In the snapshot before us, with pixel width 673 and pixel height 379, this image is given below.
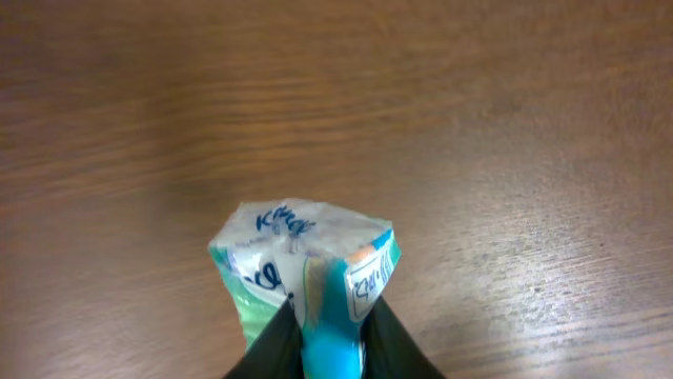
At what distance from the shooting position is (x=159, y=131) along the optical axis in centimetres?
17.5

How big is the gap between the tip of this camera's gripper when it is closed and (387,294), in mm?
115

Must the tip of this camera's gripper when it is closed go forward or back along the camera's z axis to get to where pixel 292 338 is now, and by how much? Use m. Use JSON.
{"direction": "back", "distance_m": 0.026}

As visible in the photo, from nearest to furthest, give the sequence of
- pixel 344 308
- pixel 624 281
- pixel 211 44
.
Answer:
pixel 344 308 → pixel 211 44 → pixel 624 281

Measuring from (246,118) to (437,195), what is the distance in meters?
0.114

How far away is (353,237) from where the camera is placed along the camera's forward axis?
0.292 feet

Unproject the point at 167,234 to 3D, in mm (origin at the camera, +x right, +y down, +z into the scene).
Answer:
(-93, 24, 185)

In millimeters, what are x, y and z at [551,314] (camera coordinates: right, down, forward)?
(136, 79, 216)

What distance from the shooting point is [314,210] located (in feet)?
0.336

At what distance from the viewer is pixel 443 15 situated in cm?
17.8

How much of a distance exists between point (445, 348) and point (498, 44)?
0.182 metres

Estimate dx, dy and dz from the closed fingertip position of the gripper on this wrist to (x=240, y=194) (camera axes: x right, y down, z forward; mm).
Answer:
(-52, -32, 89)

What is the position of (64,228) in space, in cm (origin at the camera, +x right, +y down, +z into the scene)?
(-14.5, 2.0, 17.9)

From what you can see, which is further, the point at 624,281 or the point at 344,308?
the point at 624,281

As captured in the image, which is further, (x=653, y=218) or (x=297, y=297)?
(x=653, y=218)

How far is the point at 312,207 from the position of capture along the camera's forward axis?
0.339 ft

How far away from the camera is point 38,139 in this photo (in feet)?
0.559

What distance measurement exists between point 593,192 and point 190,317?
0.818 ft

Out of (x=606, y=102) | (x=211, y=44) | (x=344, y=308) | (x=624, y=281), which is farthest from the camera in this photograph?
(x=624, y=281)

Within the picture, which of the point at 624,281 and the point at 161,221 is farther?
the point at 624,281

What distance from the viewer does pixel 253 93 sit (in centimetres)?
17.6

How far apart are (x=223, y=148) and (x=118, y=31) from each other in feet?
0.245

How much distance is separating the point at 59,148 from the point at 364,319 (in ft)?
0.594

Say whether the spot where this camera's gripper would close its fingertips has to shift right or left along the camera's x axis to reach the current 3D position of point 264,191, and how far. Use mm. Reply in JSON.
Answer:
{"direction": "left", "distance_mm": 39}

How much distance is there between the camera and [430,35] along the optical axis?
18.0 centimetres

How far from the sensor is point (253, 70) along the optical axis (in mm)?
174

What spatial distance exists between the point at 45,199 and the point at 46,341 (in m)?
0.081
